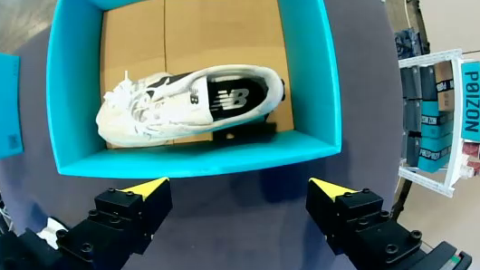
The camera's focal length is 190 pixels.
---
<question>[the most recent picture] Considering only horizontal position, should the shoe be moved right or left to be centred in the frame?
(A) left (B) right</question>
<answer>B</answer>
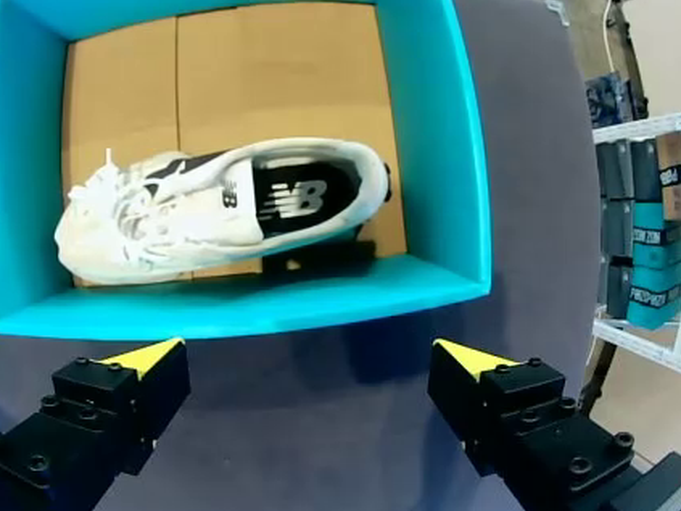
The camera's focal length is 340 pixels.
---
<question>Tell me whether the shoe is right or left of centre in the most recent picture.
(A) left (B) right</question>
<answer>A</answer>
